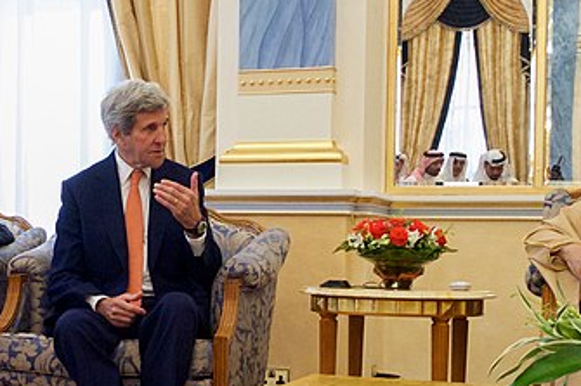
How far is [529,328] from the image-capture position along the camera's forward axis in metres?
5.08

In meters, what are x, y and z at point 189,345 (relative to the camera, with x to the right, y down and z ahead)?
(-0.31, 0.47, 3.57)

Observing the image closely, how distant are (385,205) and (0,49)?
2306 mm

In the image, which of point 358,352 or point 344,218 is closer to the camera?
point 358,352

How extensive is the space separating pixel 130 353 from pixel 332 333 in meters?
0.67

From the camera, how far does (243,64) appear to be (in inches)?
198

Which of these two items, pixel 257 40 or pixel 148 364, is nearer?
pixel 148 364

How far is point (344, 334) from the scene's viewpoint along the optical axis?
5.03m

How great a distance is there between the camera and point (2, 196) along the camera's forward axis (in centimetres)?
604

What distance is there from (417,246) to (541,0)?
1.66m

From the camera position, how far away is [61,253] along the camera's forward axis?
12.7 ft

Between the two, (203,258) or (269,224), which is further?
(269,224)

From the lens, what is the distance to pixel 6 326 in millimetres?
3870

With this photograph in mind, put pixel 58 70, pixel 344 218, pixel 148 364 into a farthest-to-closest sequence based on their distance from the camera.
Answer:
pixel 58 70 → pixel 344 218 → pixel 148 364

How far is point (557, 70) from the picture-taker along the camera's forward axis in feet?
16.6

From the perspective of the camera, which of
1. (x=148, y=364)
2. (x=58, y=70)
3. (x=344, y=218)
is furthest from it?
(x=58, y=70)

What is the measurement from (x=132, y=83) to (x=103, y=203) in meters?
0.41

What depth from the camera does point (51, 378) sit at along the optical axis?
146 inches

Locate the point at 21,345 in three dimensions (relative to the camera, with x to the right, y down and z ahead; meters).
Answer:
(-0.87, 0.49, 3.75)

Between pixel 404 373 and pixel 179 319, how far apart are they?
6.21ft

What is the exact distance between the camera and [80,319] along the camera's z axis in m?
3.59

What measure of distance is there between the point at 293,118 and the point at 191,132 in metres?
0.64

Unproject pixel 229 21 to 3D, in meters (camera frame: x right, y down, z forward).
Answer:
(-0.26, -0.74, 5.12)
